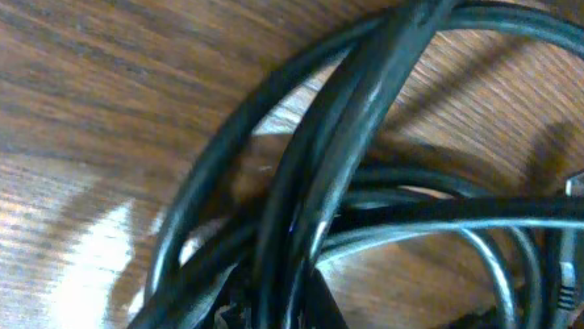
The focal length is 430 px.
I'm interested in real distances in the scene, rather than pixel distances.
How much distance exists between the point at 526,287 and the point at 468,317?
0.027m

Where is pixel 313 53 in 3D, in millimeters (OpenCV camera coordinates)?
(4, -21, 80)

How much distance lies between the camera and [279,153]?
0.092 meters

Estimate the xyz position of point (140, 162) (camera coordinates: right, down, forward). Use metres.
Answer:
(-0.029, 0.000, 0.082)

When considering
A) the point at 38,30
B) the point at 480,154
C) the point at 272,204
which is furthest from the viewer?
the point at 480,154

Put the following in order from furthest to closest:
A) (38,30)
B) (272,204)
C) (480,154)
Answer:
(480,154) > (272,204) > (38,30)

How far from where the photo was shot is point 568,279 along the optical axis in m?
0.133

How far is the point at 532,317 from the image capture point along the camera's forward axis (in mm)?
138

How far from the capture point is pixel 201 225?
0.305ft

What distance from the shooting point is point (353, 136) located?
76 millimetres

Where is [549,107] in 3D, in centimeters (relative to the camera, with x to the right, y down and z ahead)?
(7.0, -1.6, 11.7)

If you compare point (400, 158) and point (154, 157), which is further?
point (400, 158)

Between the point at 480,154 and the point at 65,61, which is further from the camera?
the point at 480,154

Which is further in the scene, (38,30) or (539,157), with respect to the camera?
(539,157)

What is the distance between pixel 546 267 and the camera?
13.4 centimetres

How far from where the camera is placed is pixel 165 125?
80mm

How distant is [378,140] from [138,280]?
0.064 metres

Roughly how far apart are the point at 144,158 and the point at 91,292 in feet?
0.119

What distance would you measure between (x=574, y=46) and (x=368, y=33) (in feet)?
0.176

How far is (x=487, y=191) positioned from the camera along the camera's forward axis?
117 millimetres

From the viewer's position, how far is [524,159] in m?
0.125
